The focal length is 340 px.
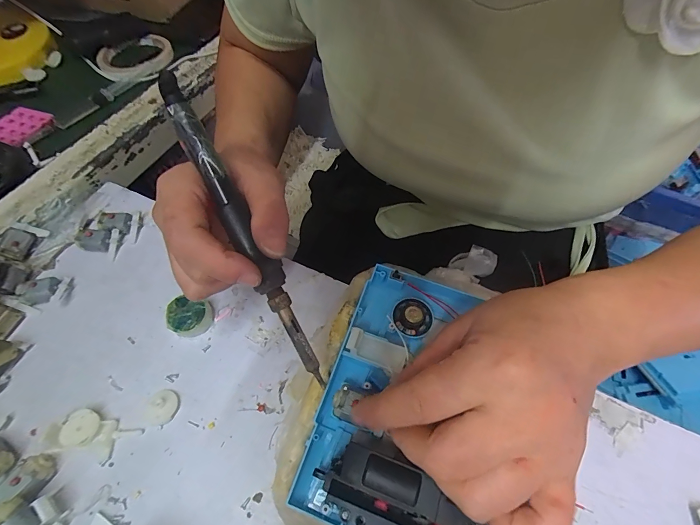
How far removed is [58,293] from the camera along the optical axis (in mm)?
286

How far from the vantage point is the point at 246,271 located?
17.6 centimetres

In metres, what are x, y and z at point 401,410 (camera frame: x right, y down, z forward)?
(0.024, 0.069, 0.158)

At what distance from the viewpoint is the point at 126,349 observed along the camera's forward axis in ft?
0.895

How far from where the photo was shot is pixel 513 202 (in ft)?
0.839

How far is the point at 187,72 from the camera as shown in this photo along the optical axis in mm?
445

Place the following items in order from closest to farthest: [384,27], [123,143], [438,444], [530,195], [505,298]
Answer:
[438,444] < [505,298] < [384,27] < [530,195] < [123,143]

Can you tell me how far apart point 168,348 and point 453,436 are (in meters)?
0.229

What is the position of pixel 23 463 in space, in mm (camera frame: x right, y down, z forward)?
(-208, 128, 216)

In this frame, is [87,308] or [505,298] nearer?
[505,298]

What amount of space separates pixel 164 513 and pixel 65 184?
12.40 inches

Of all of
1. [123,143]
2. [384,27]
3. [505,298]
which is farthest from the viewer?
[123,143]

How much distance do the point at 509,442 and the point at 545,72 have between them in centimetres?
19.3

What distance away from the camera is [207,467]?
0.232 m

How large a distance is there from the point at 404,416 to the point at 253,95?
305mm

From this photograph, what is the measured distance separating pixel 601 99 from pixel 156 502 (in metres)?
0.364

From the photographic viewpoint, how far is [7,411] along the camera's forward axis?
245 mm

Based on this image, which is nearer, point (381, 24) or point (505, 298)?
point (505, 298)

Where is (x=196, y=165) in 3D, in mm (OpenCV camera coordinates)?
(-87, -55, 192)

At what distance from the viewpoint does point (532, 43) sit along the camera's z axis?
18.5cm

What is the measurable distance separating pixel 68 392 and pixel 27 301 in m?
0.091

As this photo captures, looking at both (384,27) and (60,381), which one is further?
(60,381)

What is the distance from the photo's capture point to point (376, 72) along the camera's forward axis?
239 mm
